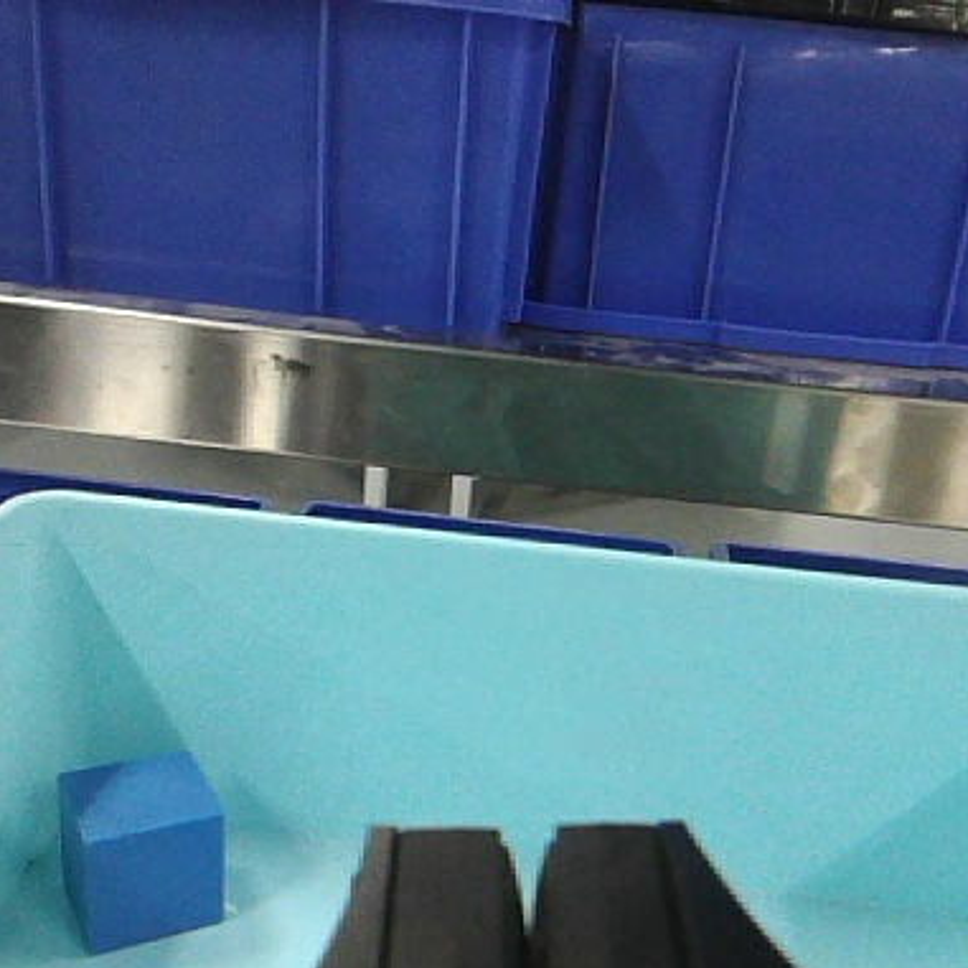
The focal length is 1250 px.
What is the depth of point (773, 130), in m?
0.702
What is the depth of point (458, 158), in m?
0.615
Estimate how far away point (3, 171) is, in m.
0.609
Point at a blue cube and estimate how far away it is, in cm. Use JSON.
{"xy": [146, 852], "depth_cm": 31.5}
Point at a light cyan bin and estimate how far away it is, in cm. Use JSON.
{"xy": [931, 738], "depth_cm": 35.4}
